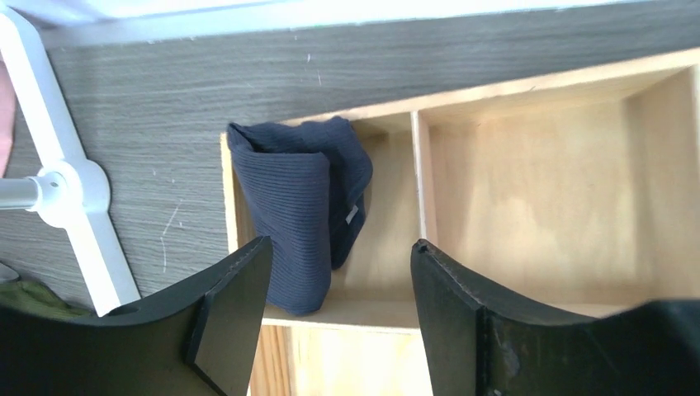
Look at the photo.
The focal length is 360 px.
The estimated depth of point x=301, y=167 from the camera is 16.6 centimeters.
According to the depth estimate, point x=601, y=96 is 17.5 centimeters from the camera.
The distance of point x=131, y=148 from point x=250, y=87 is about 12.4 centimeters.
